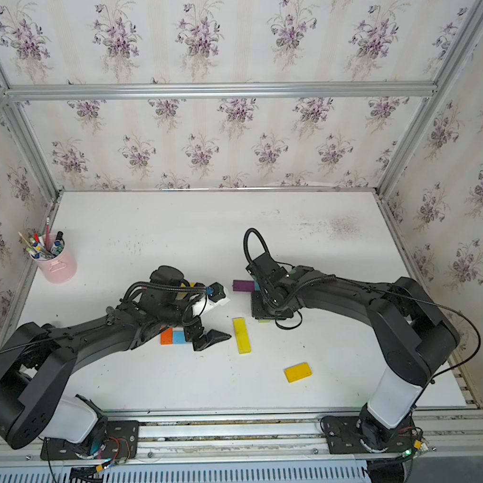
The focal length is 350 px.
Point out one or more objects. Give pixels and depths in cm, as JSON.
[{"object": "yellow-orange block", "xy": [298, 372], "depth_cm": 83.9}, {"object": "yellow long block", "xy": [243, 341], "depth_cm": 88.4}, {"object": "pink pen cup", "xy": [61, 269], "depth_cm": 94.8}]
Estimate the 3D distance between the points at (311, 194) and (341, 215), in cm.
13.3
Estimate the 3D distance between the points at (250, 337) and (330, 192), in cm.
64.4
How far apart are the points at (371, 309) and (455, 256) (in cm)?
63.0
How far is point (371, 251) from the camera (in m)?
1.08
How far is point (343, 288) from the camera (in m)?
0.58
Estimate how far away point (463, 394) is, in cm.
81.8
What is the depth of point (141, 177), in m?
1.24
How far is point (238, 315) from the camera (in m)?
0.94
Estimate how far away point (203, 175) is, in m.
1.24
